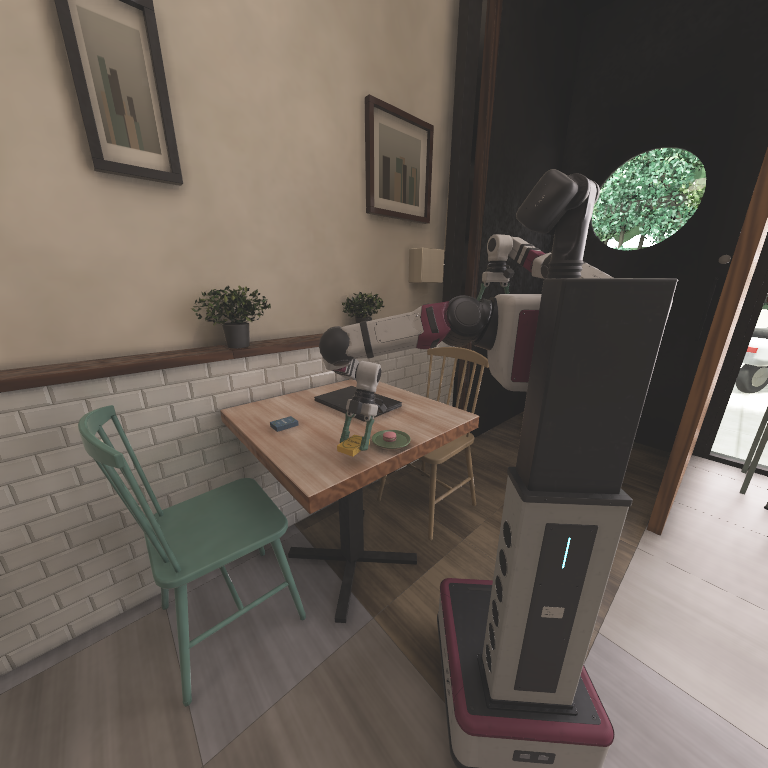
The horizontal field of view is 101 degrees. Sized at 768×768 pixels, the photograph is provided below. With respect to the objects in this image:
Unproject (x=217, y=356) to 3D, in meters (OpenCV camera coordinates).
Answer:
(-0.671, -0.111, 1.272)

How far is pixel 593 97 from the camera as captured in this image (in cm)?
238.2

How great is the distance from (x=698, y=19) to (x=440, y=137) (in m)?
1.717

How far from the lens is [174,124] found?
1.152m

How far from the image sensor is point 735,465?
7.504ft

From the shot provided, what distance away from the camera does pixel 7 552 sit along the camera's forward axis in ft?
3.302

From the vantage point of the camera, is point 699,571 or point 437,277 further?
point 437,277

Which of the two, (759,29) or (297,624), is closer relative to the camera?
(297,624)

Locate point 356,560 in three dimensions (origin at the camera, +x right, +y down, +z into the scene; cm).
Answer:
(-13.1, 84.2, 150.4)

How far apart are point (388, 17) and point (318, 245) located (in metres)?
1.195

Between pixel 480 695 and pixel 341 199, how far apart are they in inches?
79.57

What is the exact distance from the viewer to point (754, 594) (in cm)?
135.3

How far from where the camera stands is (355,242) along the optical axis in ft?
5.798

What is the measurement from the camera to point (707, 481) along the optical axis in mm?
2126

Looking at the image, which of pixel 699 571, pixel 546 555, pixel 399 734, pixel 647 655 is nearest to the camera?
pixel 546 555

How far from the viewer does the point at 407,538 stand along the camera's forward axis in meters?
1.645

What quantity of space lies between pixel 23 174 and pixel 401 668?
1.988 metres

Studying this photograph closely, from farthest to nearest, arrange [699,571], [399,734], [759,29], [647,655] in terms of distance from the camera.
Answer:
[759,29] → [699,571] → [647,655] → [399,734]

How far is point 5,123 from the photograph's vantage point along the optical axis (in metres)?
0.911

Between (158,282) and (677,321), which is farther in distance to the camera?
(677,321)

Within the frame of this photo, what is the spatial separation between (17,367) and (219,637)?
1.173 metres

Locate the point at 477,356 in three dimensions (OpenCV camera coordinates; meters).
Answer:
(0.504, -0.148, 1.699)

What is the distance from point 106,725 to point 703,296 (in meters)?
3.641
